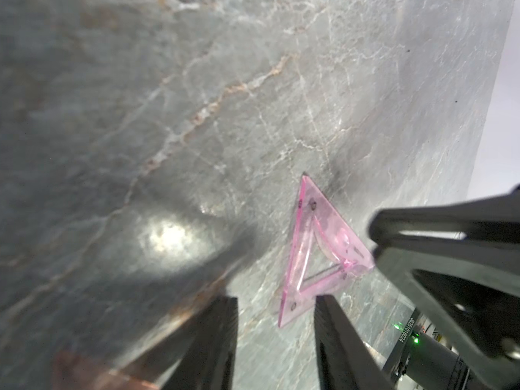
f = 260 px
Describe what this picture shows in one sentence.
A robot gripper is held over a grey, marble-patterned surface beside a translucent pink triangular piece with a cut-out centre.

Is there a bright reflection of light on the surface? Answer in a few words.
Yes, a bright glare spot.

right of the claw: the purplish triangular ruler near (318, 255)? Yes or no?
Yes

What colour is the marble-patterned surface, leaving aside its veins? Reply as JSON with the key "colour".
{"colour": "grey"}

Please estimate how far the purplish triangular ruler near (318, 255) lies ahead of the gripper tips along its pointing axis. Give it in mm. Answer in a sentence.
In the gripper's forward direction, the gap from the tips to the purplish triangular ruler near (318, 255) measures 39 mm.

